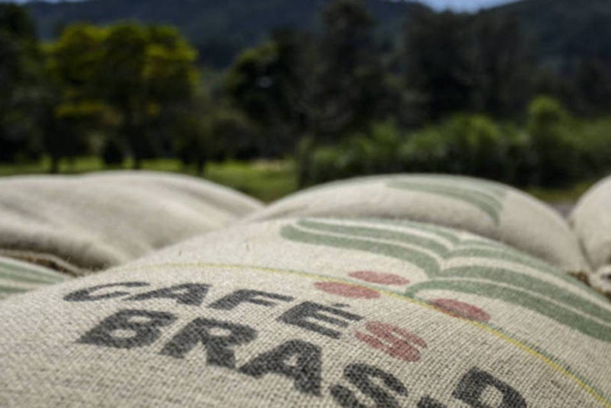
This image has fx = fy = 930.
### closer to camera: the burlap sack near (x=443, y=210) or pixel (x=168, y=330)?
Pixel (x=168, y=330).

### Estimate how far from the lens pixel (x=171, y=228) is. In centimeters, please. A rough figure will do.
201 centimeters.

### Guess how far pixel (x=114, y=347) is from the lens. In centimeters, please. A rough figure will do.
92 centimeters.

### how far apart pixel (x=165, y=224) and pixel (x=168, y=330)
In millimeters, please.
1100 millimeters.

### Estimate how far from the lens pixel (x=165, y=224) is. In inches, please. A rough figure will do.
79 inches.

